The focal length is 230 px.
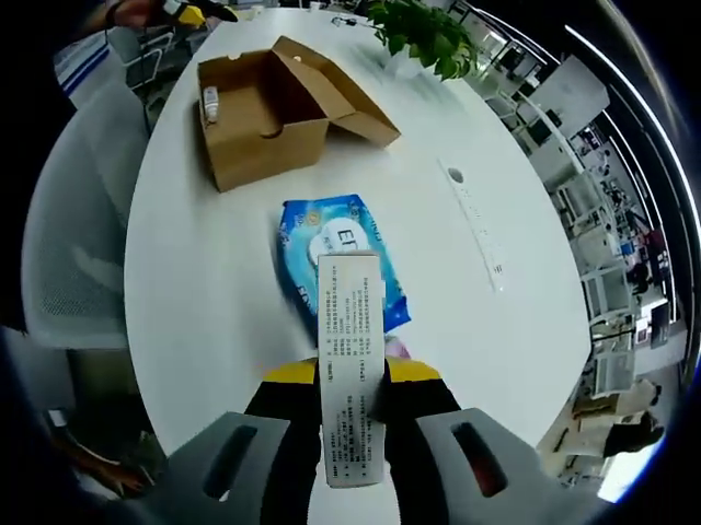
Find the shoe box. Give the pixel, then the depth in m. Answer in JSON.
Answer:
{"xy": [263, 109], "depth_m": 0.347}

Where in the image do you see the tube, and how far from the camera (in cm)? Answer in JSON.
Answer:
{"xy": [210, 104], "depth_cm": 28.8}

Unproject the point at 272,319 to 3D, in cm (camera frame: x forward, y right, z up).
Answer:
(24.8, -9.1, -7.1)

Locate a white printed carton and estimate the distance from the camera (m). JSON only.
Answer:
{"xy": [351, 349], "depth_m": 0.093}

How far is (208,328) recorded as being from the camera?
8.70 inches

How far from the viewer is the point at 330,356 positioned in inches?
3.58

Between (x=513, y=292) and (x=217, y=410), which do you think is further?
(x=513, y=292)

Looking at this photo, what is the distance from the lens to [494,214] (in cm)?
43.9

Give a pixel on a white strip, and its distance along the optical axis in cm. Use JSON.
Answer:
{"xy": [473, 225], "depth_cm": 40.0}

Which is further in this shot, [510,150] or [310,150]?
[510,150]

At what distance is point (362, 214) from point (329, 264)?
190mm

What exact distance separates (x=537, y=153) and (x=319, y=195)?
10.212 feet

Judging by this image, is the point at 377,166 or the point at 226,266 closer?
the point at 226,266

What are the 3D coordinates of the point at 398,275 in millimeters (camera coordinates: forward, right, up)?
(315, 64, -23)

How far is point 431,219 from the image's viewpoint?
0.37m

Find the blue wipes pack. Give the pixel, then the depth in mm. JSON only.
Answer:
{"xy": [302, 251], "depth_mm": 247}

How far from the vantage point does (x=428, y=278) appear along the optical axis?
0.33 m

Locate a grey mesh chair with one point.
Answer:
(66, 251)

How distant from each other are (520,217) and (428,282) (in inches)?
15.52

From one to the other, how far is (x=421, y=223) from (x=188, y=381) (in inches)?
15.66

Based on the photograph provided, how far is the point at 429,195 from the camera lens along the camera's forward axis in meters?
0.39

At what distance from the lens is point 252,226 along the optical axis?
0.28 metres

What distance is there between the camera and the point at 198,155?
0.28m
